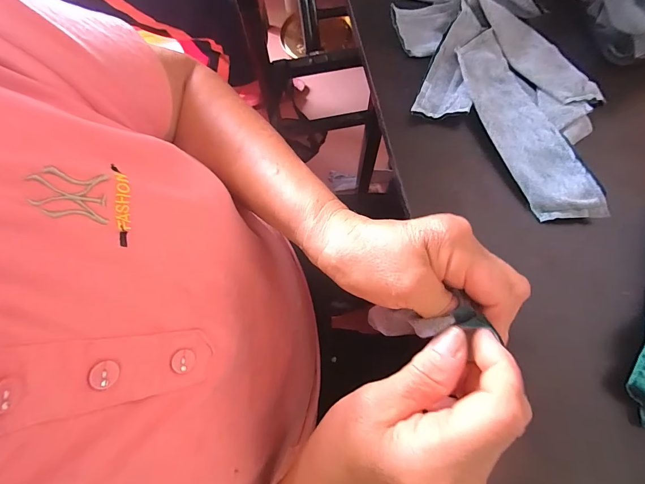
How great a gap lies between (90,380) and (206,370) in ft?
0.195

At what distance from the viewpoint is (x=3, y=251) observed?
13.5cm

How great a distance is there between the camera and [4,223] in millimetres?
136

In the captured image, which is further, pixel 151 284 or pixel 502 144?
pixel 502 144

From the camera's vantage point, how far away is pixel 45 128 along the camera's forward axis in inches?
6.01

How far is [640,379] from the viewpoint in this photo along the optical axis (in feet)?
0.750

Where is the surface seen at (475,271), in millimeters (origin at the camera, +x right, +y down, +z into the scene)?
(84, 16, 185)

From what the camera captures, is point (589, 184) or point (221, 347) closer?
point (221, 347)

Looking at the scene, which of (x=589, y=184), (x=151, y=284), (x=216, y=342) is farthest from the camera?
(x=589, y=184)

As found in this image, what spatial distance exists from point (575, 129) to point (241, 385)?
34.4 centimetres

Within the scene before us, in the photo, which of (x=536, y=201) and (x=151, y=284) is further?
(x=536, y=201)

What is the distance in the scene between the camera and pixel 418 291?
0.185 meters

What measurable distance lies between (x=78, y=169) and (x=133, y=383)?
0.109 metres

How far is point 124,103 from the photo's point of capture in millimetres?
220

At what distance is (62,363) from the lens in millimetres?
146

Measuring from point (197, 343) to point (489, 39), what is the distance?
36.8cm

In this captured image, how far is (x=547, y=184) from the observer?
281 mm

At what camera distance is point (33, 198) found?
5.71 inches

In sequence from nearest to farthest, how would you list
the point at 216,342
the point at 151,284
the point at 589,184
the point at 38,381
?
the point at 38,381, the point at 151,284, the point at 216,342, the point at 589,184

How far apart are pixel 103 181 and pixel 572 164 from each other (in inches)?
13.36

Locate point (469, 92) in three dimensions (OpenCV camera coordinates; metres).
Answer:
(0.137, -0.139, 0.310)

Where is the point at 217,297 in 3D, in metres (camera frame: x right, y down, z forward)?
(-0.067, 0.035, 0.215)

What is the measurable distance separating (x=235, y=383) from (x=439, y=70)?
1.072 ft
